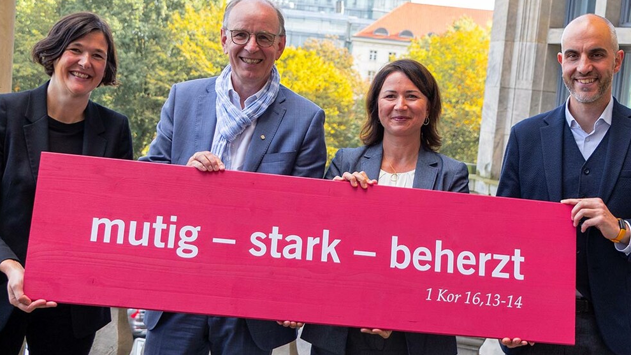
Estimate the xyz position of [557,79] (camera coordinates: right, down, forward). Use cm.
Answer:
(304, -123, 1037)

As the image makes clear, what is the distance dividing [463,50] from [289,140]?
173 feet

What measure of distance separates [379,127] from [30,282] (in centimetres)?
154

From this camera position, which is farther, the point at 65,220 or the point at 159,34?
the point at 159,34

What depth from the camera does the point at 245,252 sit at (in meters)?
3.25

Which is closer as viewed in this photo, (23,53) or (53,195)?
(53,195)

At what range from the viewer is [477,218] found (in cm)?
327

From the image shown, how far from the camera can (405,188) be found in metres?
3.27

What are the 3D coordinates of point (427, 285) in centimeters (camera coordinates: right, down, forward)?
(44, 42, 325)

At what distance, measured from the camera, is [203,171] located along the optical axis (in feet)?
10.6

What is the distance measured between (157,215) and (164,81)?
4030cm

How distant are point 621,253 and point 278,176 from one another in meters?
1.34

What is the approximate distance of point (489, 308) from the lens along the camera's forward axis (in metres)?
3.25

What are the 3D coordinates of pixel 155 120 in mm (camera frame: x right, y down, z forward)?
(-8002, -2877, 41649)

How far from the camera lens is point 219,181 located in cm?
326

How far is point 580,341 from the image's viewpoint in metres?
3.21

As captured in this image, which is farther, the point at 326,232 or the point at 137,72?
the point at 137,72

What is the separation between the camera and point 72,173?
3221 millimetres

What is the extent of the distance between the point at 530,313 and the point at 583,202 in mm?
492

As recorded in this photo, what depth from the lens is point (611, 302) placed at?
3.16m

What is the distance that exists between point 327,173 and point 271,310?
2.05 feet
